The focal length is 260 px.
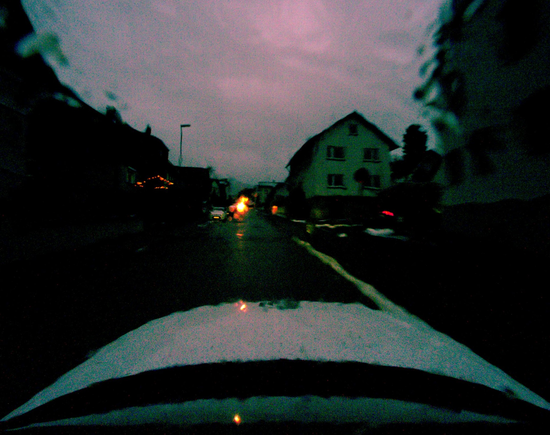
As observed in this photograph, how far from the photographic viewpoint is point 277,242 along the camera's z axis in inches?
442

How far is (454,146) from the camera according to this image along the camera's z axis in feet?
32.8

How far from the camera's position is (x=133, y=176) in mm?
24111

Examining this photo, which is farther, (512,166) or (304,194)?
(304,194)

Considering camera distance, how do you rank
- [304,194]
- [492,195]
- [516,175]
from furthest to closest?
[304,194]
[492,195]
[516,175]

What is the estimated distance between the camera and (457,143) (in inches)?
382

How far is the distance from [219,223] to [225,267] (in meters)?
20.1

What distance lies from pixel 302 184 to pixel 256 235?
18.9m

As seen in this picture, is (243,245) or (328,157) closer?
(243,245)

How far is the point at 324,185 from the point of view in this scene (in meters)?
26.6

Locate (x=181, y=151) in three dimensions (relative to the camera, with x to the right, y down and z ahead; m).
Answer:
(-7.64, -5.26, 20.60)

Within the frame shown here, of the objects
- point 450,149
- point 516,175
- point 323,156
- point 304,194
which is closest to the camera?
point 516,175

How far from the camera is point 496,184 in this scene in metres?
7.16

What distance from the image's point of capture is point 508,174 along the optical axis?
6.58 meters

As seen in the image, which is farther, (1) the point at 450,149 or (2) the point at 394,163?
(2) the point at 394,163

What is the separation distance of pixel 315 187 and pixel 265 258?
19608 millimetres

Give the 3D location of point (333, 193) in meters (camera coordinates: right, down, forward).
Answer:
(6.04, -2.52, 26.72)

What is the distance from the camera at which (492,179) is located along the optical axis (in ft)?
24.1

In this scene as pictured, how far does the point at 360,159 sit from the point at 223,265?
2406cm

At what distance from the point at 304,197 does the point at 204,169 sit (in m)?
24.2

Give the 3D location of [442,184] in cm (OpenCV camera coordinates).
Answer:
(759, -148, 1161)

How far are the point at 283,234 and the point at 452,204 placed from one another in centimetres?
797

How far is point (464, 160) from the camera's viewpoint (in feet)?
30.1
